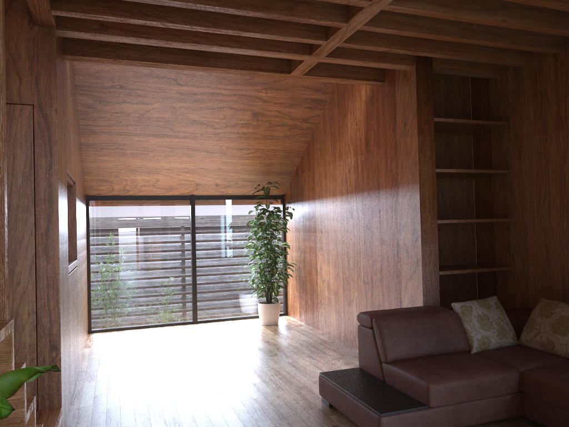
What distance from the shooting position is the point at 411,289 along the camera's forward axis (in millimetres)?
3698

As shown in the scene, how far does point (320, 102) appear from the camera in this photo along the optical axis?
16.6 ft

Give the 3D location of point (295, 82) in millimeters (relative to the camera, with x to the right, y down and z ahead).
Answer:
(27, -1291, 4758)

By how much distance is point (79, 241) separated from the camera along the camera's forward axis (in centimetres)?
442

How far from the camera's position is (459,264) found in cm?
415

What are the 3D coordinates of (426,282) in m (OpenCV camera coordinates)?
(0.97, 0.48, 3.57)

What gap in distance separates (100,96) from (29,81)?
5.76 ft

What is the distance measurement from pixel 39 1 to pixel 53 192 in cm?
98

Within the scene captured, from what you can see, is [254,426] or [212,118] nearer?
[254,426]

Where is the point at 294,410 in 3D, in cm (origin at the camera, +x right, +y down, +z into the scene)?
(1, 120, 306)

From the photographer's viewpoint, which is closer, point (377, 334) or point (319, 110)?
point (377, 334)

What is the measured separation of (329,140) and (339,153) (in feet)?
0.87

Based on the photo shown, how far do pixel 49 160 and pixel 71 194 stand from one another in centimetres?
142

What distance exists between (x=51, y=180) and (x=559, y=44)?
11.1 ft

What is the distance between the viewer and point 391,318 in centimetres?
311

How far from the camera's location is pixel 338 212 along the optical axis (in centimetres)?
488

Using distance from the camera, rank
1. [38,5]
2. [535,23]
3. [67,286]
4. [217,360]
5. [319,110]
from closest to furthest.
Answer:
[38,5] → [535,23] → [67,286] → [217,360] → [319,110]

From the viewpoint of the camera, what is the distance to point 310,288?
561 cm

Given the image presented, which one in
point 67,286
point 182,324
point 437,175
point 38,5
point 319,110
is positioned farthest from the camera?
point 182,324

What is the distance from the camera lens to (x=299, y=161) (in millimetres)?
5850

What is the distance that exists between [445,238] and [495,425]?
171 cm

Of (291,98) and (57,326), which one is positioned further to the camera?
(291,98)

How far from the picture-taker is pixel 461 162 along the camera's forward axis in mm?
4223
